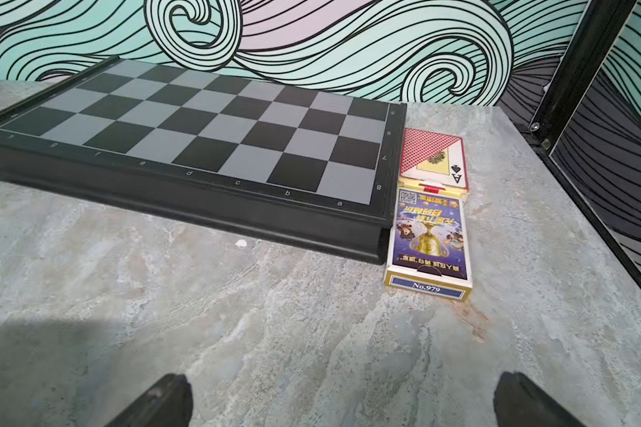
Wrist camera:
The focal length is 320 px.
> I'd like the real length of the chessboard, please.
35.1cm
